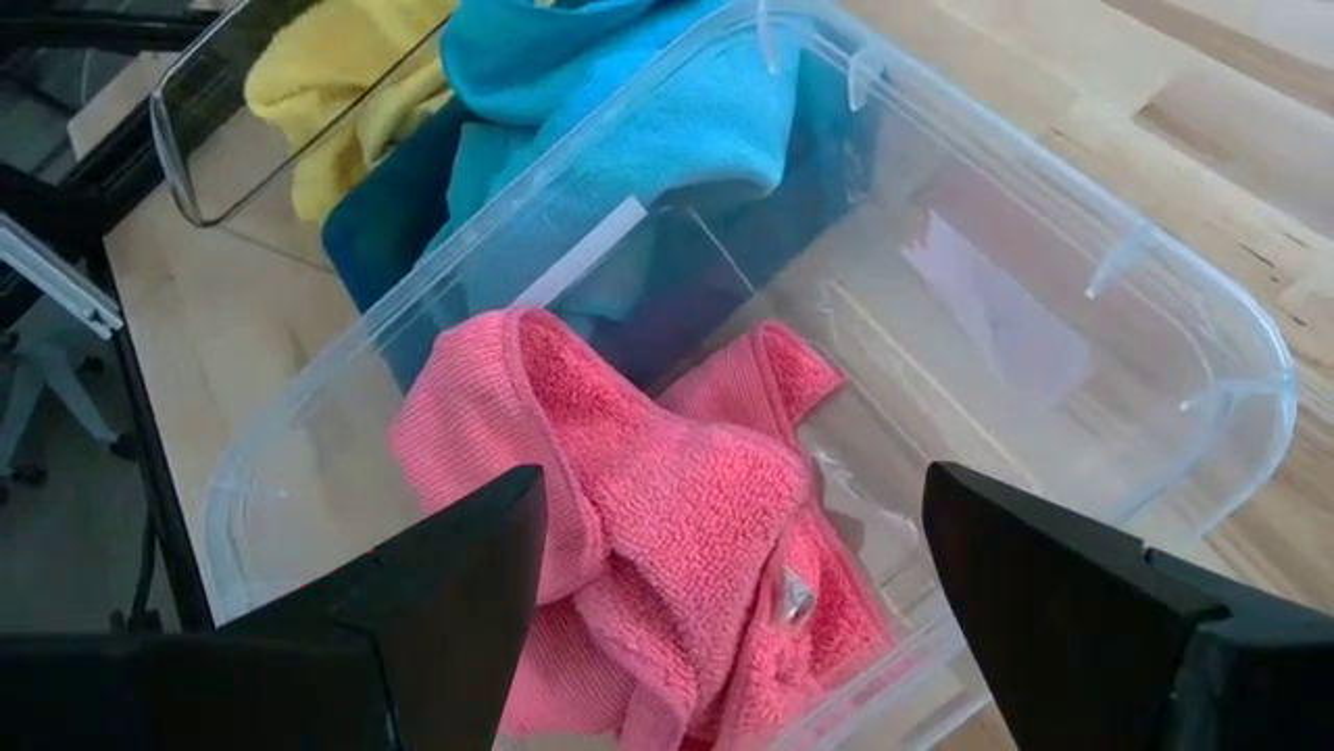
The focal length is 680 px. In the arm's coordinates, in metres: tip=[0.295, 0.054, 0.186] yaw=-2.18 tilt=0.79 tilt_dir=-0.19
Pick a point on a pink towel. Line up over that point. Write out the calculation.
Pink towel: pixel (678, 656)
Where the gripper would land: (882, 572)
Error right in the image: about -0.052 m
Error up in the image: about -0.030 m
Image right, in the arm's axes = (cos(yaw), sin(yaw)) = (cos(-2.18), sin(-2.18)) = (-0.572, -0.820)
Image up, in the arm's axes = (-sin(yaw), cos(yaw)) = (0.820, -0.572)
Move = error right * image right + error up * image up = -0.052 * (-0.572, -0.820) + (-0.030) * (0.820, -0.572) = (0.005, 0.060) m
New position = tip + move = (0.295, 0.054) + (0.005, 0.060) = (0.300, 0.114) m
Distance to move = sqrt(0.005^2 + 0.060^2) = 0.060 m
Lined up to begin with (within 0.02 m)? 0.060 >= 0.02, so no
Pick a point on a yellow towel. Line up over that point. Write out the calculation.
Yellow towel: pixel (326, 59)
Where the gripper would land: (882, 572)
Error right in the image: about -0.268 m
Error up in the image: about 0.280 m
Image right, in the arm's axes = (cos(yaw), sin(yaw)) = (cos(-2.18), sin(-2.18)) = (-0.572, -0.820)
Image up, in the arm's axes = (-sin(yaw), cos(yaw)) = (0.820, -0.572)
Move = error right * image right + error up * image up = -0.268 * (-0.572, -0.820) + 0.280 * (0.820, -0.572) = (0.383, 0.060) m
New position = tip + move = (0.295, 0.054) + (0.383, 0.060) = (0.678, 0.114) m
Distance to move = sqrt(0.383^2 + 0.060^2) = 0.388 m
Lined up to begin with (within 0.02 m)? 0.388 >= 0.02, so no
